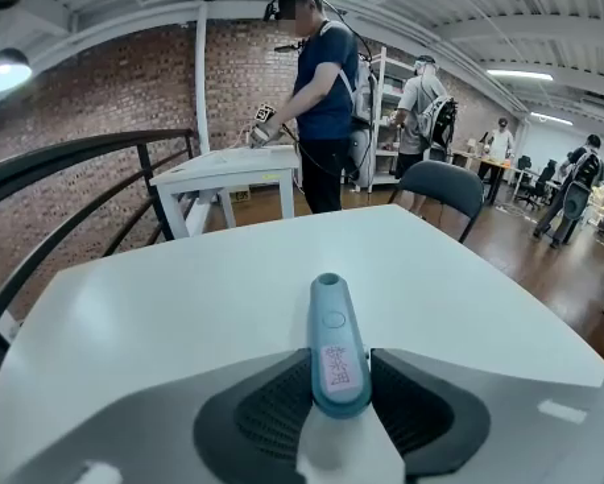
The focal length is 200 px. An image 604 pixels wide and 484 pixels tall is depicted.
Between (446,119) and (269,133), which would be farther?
(446,119)

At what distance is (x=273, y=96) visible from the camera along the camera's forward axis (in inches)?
95.56

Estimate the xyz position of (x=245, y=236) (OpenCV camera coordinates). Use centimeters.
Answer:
(-7.5, -0.7, 27.0)

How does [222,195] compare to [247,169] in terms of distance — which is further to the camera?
[222,195]

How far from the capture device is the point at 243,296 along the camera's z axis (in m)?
0.181

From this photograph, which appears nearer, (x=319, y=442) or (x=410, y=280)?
(x=319, y=442)

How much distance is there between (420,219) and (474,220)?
2.027 ft

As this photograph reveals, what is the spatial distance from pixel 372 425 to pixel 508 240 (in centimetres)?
284.7

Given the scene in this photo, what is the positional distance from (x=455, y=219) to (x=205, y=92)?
3.548m

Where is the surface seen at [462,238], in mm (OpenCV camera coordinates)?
(657, -27, 664)

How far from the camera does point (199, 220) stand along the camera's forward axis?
1.949 meters

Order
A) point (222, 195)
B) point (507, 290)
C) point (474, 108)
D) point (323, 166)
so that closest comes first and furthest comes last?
point (507, 290), point (323, 166), point (222, 195), point (474, 108)

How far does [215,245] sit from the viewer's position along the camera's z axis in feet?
0.843

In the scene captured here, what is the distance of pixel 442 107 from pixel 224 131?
249.6 centimetres

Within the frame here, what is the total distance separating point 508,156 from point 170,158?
17.046 ft

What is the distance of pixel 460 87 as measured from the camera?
2.913m

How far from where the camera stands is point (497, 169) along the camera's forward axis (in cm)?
249.4

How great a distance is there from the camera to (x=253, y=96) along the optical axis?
2.366m

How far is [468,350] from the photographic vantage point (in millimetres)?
103

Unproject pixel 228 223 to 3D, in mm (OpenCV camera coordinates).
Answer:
(-608, -155, 1666)

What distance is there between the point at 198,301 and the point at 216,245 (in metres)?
0.092

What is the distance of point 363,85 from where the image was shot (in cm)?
89.2

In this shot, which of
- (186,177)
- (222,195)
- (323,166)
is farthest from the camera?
(222,195)
